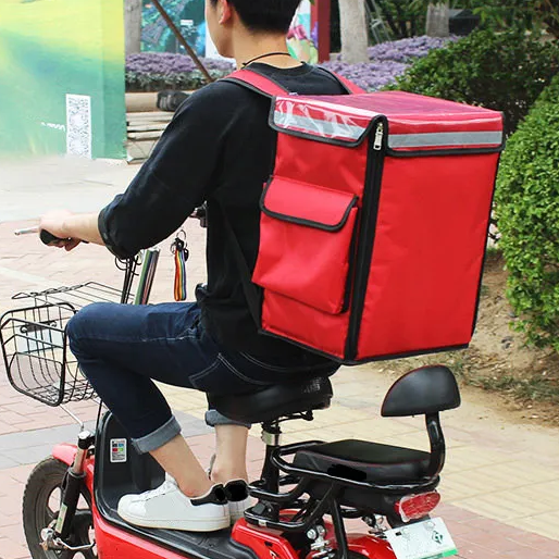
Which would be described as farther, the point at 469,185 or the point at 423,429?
the point at 423,429

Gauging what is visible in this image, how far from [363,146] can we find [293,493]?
104cm

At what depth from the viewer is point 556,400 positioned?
7.01 m

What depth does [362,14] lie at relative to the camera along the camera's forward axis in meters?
20.2

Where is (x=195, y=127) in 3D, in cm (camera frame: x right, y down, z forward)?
(-21, -38, 359)

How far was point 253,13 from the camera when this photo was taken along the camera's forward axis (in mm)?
3716

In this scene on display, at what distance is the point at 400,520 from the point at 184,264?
1082 mm

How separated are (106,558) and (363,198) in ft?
5.12

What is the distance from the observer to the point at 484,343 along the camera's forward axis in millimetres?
7918

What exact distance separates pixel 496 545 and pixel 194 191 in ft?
7.25

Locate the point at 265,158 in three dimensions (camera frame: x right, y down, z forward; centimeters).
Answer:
(-4, -31, 366)

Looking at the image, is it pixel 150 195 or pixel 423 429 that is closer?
pixel 150 195

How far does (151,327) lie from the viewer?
12.8 feet

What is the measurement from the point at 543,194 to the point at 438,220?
128 inches

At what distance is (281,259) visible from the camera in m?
3.52

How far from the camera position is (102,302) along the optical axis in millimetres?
4071

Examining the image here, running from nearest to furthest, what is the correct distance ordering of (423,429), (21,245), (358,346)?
(358,346)
(423,429)
(21,245)

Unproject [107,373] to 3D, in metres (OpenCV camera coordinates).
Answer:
(-0.49, 0.27, 4.01)

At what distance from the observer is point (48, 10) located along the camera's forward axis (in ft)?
53.6

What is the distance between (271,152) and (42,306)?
3.36 feet

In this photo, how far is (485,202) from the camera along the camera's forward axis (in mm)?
3586

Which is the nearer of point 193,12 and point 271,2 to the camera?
point 271,2

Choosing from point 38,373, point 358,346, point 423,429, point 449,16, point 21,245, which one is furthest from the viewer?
point 449,16
